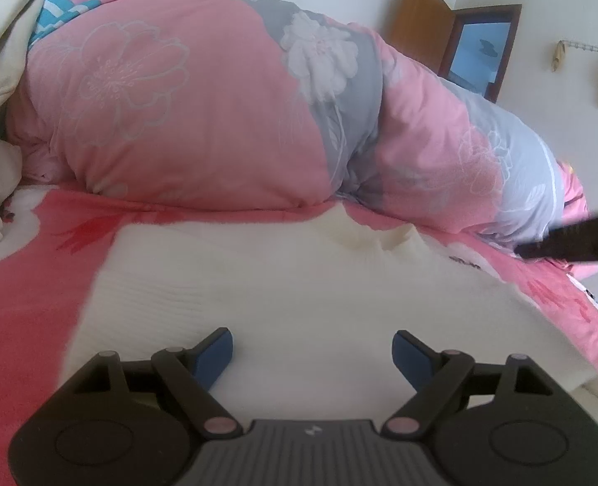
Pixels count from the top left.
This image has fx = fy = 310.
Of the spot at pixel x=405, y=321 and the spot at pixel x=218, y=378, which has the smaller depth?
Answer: I'd say the spot at pixel x=218, y=378.
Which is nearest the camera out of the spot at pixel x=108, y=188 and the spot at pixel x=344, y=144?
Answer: I'd say the spot at pixel x=108, y=188.
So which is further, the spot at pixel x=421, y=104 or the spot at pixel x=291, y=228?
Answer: The spot at pixel x=421, y=104.
